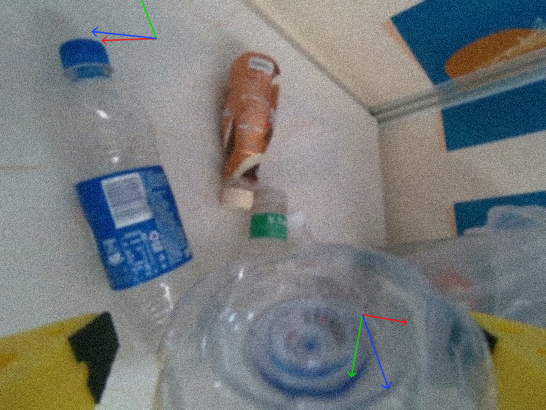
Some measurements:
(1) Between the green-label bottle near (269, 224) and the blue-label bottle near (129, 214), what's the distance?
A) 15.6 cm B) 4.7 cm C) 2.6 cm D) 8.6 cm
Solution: A
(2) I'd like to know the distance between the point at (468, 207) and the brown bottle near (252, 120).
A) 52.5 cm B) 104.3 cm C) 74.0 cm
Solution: A
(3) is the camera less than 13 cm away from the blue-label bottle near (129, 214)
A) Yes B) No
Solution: B
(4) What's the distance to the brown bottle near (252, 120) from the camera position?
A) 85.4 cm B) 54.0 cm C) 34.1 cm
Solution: C
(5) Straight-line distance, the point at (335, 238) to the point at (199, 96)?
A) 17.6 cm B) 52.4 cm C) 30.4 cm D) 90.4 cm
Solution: C
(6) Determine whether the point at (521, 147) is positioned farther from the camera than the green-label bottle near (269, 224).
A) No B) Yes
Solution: B
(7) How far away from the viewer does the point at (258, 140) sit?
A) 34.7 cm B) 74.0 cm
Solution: A
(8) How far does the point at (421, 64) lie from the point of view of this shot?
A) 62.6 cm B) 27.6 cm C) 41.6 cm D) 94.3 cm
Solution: A
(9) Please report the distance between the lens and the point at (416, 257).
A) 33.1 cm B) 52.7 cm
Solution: B
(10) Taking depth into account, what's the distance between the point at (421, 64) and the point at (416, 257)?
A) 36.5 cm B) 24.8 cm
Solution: A
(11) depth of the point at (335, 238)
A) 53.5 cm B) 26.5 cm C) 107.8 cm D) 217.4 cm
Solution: A
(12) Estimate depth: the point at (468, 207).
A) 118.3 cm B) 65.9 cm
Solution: B
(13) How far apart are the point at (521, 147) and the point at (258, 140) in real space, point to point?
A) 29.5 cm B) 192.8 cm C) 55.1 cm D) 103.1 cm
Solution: C
